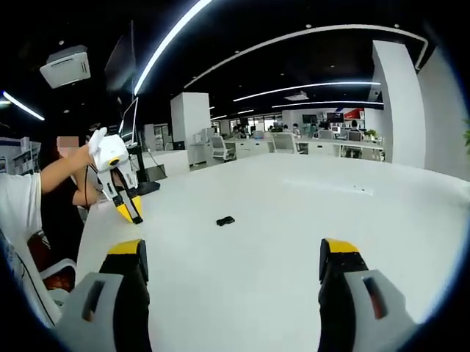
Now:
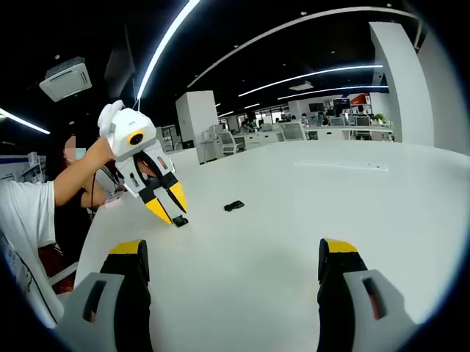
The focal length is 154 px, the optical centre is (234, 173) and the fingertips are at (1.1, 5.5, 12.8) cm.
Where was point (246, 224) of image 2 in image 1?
[236, 239]
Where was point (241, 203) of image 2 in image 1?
[232, 219]
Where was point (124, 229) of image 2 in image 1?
[115, 227]
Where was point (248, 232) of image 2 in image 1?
[237, 247]
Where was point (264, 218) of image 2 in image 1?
[252, 234]
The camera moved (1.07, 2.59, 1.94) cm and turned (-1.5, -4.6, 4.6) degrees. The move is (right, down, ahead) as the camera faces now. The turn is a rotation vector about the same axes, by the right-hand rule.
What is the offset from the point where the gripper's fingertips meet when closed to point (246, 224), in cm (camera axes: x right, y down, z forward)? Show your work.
Same point in image 1: (236, 239)
Lens distortion: too large to triangulate
Depth by eye ≈ 20.4 cm
Right of the camera ≈ 1.6 cm
Down from the camera ≈ 7.0 cm
From the fingertips = (right, down, depth) − fingertips = (1.6, 7.0, 20.4) − (1.1, 5.5, 12.8) = (0.5, 1.5, 7.6) cm
Is that point where the fingertips would close? no
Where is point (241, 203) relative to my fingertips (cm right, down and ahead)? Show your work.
Same point in image 1: (232, 219)
Lens distortion: too large to triangulate
Depth by eye ≈ 25.8 cm
Right of the camera = (x − centre x) × depth / focal length = (241 − 234) × 25.8 / 154 = 1.2 cm
Down from the camera = (y − centre y) × depth / focal length = (203 − 173) × 25.8 / 154 = 5.0 cm
From the fingertips = (right, down, depth) − fingertips = (1.2, 5.0, 25.8) − (1.1, 5.5, 12.8) = (0.1, -0.5, 13.0) cm
Is that point where the fingertips would close? no
